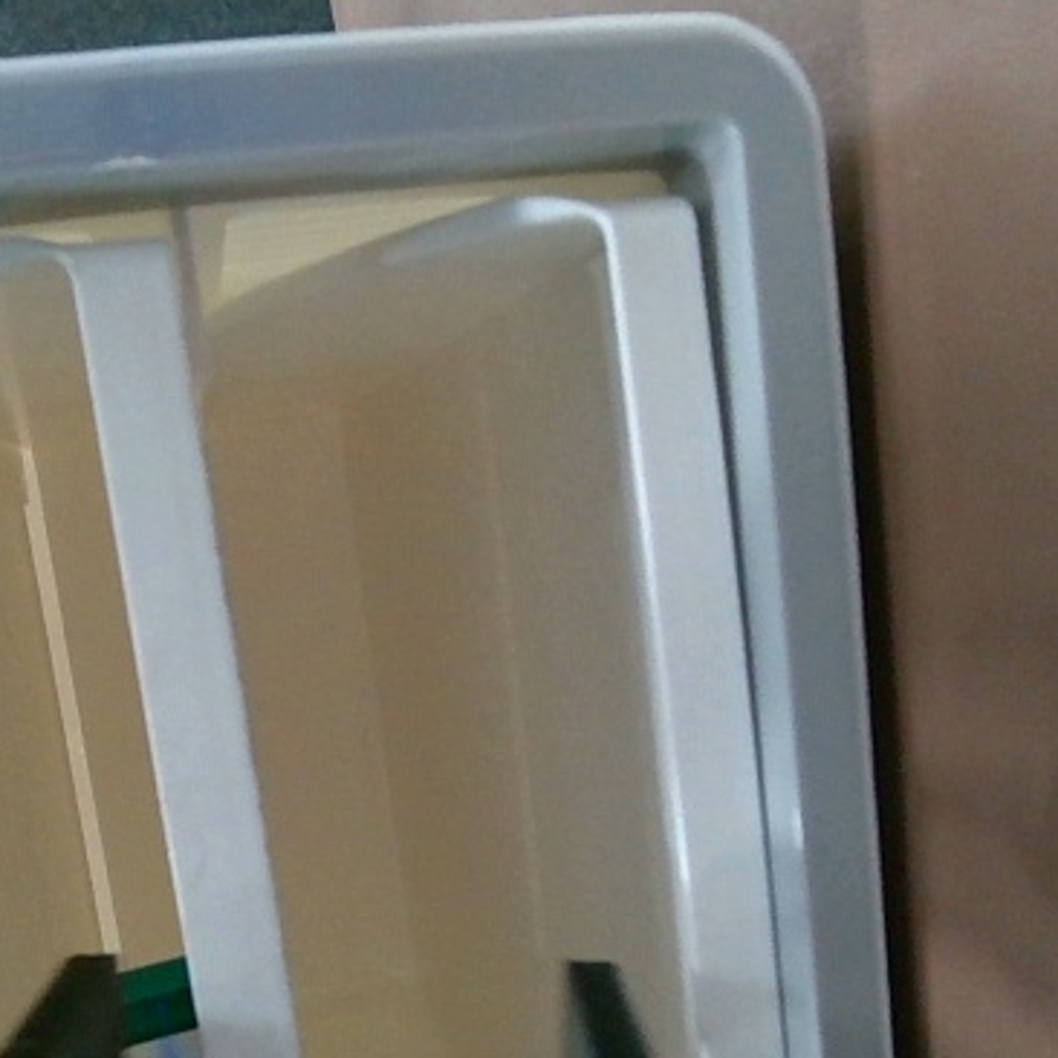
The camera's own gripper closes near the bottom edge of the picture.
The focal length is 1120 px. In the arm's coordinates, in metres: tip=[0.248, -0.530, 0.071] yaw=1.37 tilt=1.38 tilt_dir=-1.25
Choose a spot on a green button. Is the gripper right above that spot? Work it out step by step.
Green button: at (157, 1013)
Spot straight below the gripper: (829, 946)
Gap right in the picture: about -0.018 m
Gap up in the picture: about -0.008 m
Picture right, in the arm's axes = (cos(yaw), sin(yaw)) = (cos(1.37), sin(1.37)) = (0.199, 0.980)
Picture up, in the arm's axes = (-sin(yaw), cos(yaw)) = (-0.980, 0.199)
Move = gap right * picture right + gap up * picture up = -0.018 * (0.199, 0.980) + (-0.008) * (-0.980, 0.199) = (0.004, -0.019) m
New position = tip + move = (0.248, -0.530) + (0.004, -0.019) = (0.252, -0.549) m
Length of the move = sqrt(0.004^2 + (-0.019)^2) = 0.019 m
Lined up (within 0.02 m)? 0.019 < 0.02, so yes
